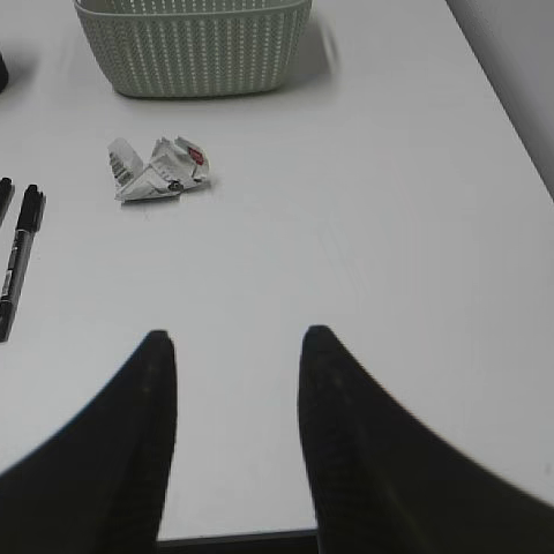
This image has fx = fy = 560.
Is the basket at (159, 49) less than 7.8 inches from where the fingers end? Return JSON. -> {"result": false}
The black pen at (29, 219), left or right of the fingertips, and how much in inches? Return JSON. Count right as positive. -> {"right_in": -6.0}
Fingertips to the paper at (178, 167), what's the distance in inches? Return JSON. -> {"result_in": 13.1}
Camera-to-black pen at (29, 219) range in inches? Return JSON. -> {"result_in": 16.6}
